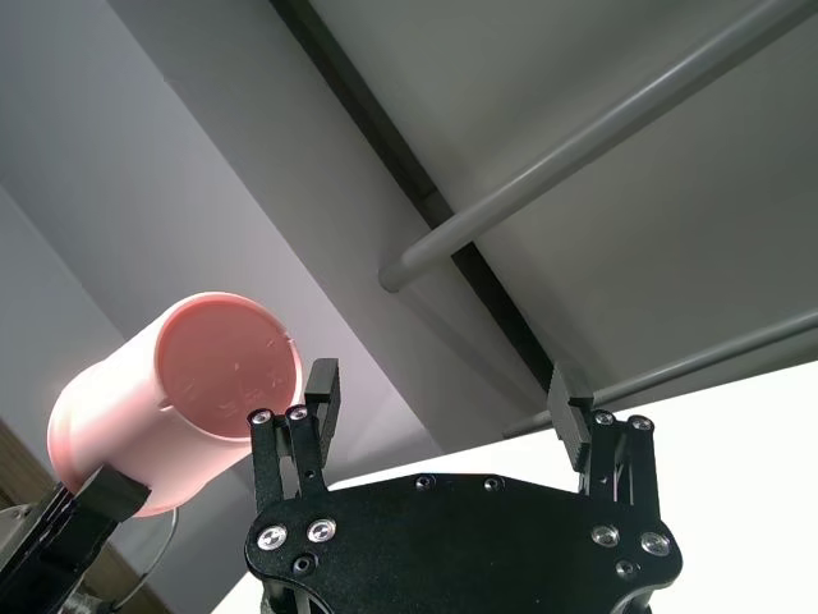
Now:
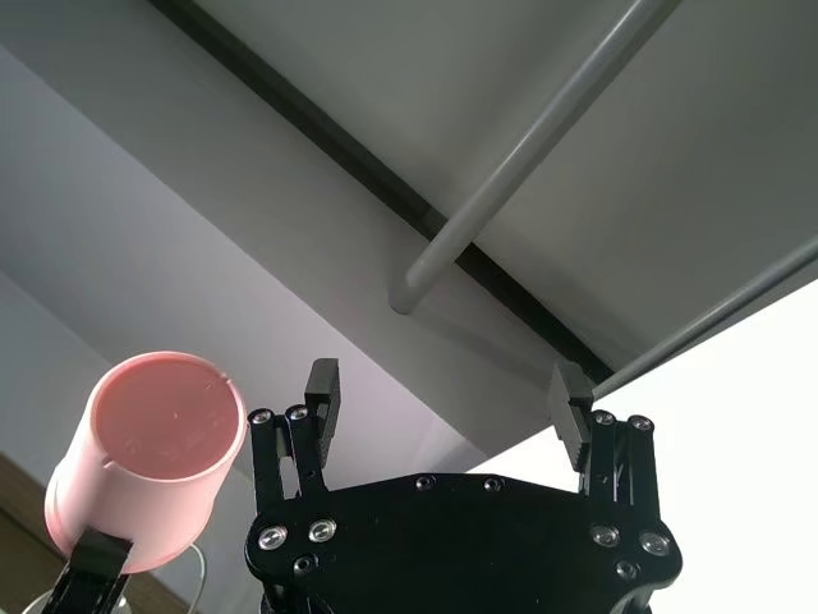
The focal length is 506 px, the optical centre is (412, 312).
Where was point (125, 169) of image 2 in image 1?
[138, 70]
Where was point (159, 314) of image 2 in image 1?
[136, 230]
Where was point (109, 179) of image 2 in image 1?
[116, 76]
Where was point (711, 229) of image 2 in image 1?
[699, 282]
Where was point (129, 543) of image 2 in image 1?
[148, 489]
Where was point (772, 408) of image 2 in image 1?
[756, 473]
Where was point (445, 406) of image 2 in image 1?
[412, 392]
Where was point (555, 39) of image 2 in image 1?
[605, 60]
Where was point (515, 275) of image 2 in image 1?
[503, 280]
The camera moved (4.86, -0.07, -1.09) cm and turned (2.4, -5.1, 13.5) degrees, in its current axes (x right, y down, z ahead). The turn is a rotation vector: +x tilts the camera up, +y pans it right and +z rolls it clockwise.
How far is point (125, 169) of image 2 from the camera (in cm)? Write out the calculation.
Same point in image 1: (138, 70)
Lens distortion: small
Corrected for the turn = (138, 70) rotated by (-2.4, 5.1, -13.5) degrees = (154, 166)
Disparity in x = 154 - 125 = 29 px
Pixels from centre = 154 - 412 = -258 px
Depth = (focal length * move right - pixels from centre * move ahead) / disparity = (506 * 4.86 - (-258) * (-1.09)) / 29 = (2459.16 - 281.22) / 29 = 2177.94 / 29 = 75.1 cm
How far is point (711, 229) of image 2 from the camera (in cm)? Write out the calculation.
Same point in image 1: (699, 282)
Lens distortion: small
Corrected for the turn = (699, 282) rotated by (-2.4, 5.1, -13.5) degrees = (746, 227)
Disparity in x = 746 - 711 = 35 px
Pixels from centre = 746 - 412 = 334 px
Depth = (focal length * move right - pixels from centre * move ahead) / disparity = (506 * 4.86 - 334 * (-1.09)) / 35 = (2459.16 - (-364.06)) / 35 = 2823.22 / 35 = 80.7 cm
